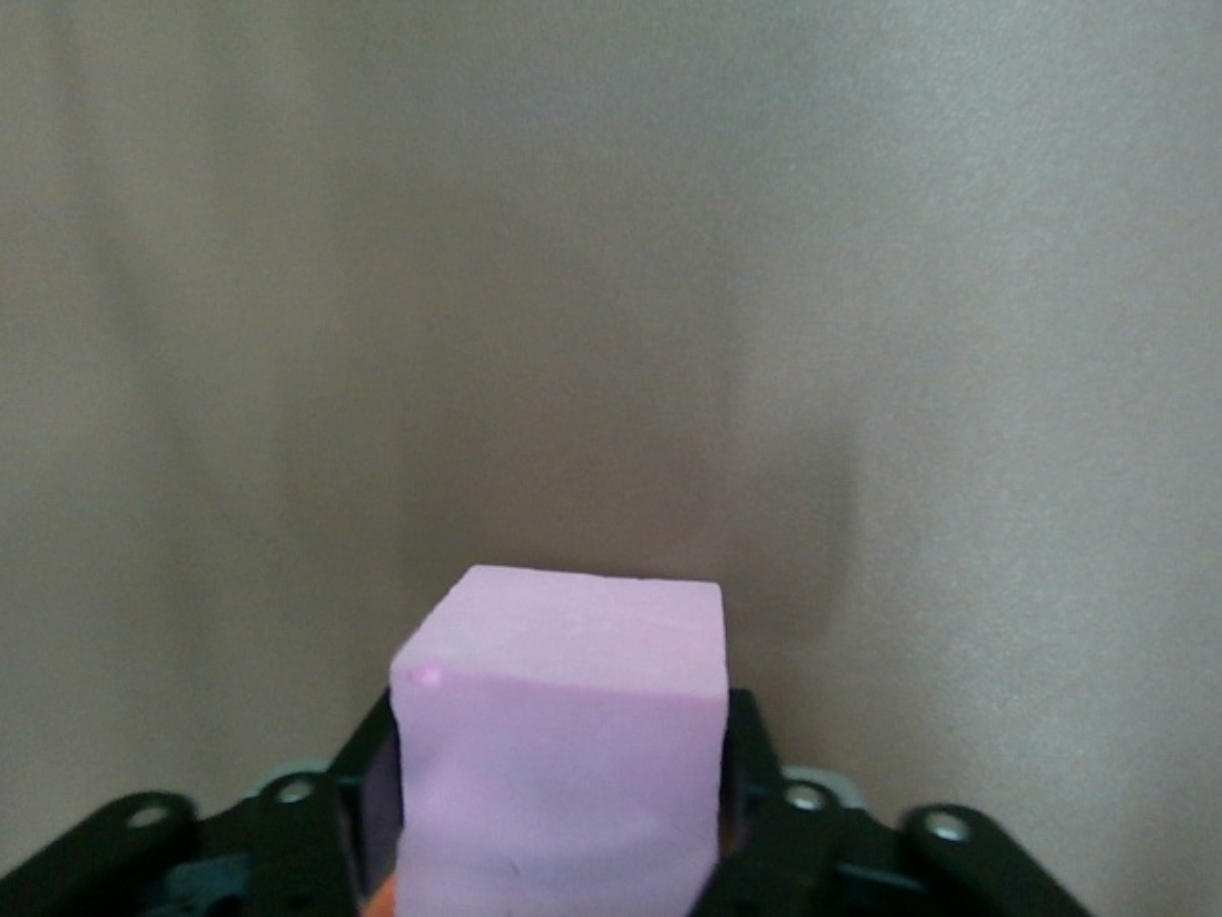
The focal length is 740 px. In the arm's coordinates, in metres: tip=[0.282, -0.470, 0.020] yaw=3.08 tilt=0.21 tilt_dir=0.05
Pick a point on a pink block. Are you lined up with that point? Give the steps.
Pink block: at (564, 738)
Spot straight below the gripper: (570, 746)
Offset right in the picture: about 0.009 m
Offset up in the picture: about 0.020 m
Picture right, in the arm's axes = (cos(yaw), sin(yaw)) = (cos(3.08), sin(3.08)) = (-0.998, 0.062)
Picture up, in the arm's axes = (-sin(yaw), cos(yaw)) = (-0.062, -0.998)
Move = offset right * picture right + offset up * picture up = 0.009 * (-0.998, 0.062) + 0.020 * (-0.062, -0.998) = (-0.010, -0.019) m
Goal = tip + move = (0.282, -0.470) + (-0.010, -0.019) = (0.272, -0.489) m
Distance to move = sqrt((-0.010)^2 + (-0.019)^2) = 0.021 m
Lined up (within 0.02 m)? 0.021 >= 0.02, so no
